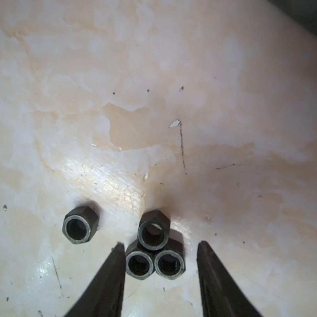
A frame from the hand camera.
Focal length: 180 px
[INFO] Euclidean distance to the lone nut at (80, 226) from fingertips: 2.5 in
